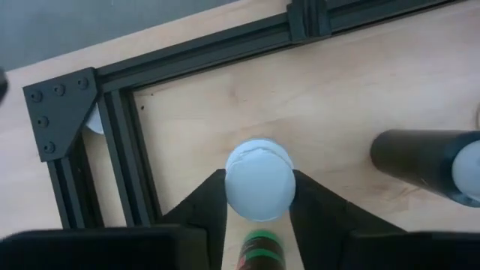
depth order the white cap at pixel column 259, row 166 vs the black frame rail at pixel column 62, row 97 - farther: the black frame rail
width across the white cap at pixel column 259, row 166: 1 in
